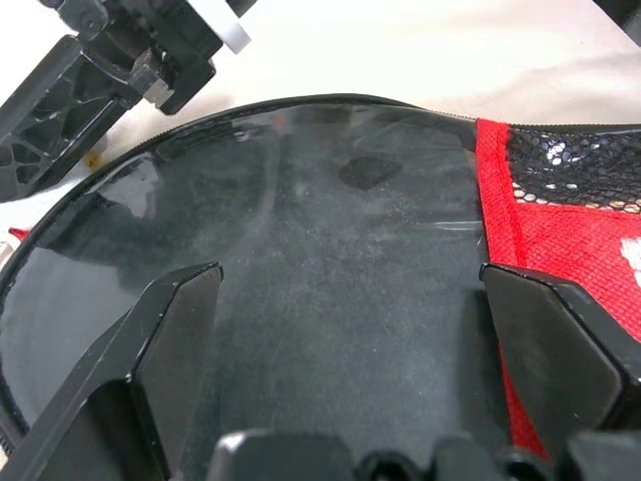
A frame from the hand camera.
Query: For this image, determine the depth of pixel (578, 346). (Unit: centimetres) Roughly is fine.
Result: 7 centimetres
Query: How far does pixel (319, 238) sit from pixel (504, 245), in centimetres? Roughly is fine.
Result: 6 centimetres
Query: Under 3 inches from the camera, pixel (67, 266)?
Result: No
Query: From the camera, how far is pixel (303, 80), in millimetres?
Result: 236 millimetres
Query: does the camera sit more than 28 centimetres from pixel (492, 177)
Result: No
